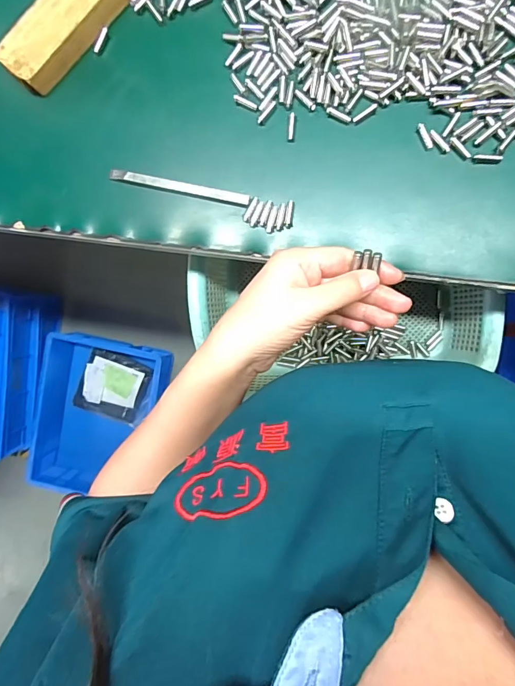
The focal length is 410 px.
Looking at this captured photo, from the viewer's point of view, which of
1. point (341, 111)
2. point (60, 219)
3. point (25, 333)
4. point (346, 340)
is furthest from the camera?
point (25, 333)

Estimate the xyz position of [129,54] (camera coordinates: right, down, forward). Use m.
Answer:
(-0.108, -0.247, 0.351)

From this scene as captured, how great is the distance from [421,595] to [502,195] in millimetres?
293

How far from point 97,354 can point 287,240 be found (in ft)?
3.030

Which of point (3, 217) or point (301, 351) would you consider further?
point (301, 351)

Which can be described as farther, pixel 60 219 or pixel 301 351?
pixel 301 351

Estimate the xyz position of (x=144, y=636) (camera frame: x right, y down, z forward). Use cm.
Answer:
(-4.4, 11.4, 16.6)

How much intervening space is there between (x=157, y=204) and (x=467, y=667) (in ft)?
1.118

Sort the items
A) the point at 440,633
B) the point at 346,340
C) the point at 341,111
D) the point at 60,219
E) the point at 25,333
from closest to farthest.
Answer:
the point at 440,633, the point at 341,111, the point at 60,219, the point at 346,340, the point at 25,333

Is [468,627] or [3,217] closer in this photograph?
[468,627]

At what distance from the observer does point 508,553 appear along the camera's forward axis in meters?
0.166

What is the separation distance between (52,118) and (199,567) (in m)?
0.376

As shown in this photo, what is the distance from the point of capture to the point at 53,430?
114.7cm

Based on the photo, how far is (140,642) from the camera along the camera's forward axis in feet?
0.538

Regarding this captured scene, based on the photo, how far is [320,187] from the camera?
0.334 m

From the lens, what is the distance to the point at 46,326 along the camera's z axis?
3.636ft

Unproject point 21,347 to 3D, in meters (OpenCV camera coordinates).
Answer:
(-0.573, 0.010, 1.033)

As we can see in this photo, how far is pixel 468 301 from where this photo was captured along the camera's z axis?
17.66 inches

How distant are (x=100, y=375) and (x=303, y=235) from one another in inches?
36.63

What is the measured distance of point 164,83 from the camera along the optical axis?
34.8 cm

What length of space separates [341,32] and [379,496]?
0.337 meters

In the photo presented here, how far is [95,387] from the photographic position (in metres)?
1.126

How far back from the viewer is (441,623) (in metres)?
0.152
